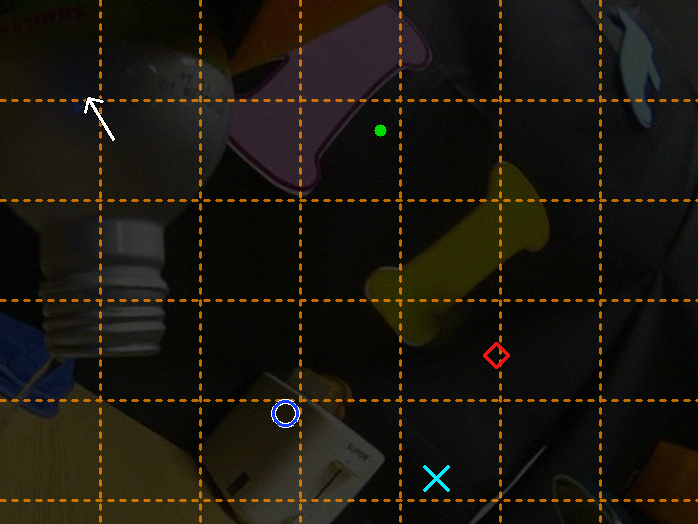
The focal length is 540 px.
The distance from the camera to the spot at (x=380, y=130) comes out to 658 millimetres.
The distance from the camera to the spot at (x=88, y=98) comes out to 81 millimetres.
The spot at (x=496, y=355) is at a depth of 855 millimetres.
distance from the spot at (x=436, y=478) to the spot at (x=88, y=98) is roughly 807 millimetres
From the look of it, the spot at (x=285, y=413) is 594 millimetres from the camera.
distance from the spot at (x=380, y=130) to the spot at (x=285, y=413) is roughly 402 millimetres
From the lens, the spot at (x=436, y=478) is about 758 millimetres away.
